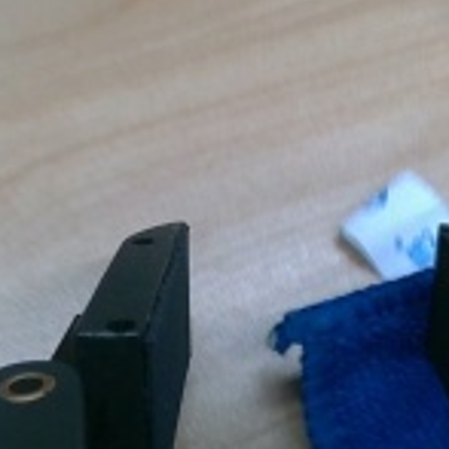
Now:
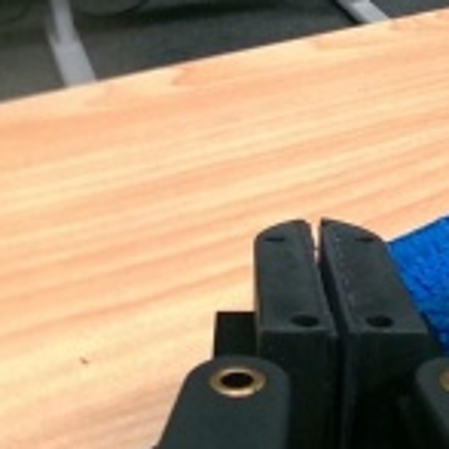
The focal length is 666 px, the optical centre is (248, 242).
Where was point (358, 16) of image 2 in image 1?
out of view
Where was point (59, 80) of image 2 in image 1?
out of view
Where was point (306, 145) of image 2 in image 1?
out of view
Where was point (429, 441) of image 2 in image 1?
on the gripper
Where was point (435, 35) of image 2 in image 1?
out of view
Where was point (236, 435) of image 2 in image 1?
on the gripper
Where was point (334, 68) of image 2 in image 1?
out of view
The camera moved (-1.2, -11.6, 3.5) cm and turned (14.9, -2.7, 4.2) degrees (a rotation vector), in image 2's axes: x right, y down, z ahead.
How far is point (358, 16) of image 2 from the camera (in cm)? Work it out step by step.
Same point in image 1: out of view, so can't triangulate
Depth by eye ≈ 162.6 cm
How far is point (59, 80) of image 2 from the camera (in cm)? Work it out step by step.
Same point in image 1: out of view, so can't triangulate
Depth by eye ≈ 142.4 cm
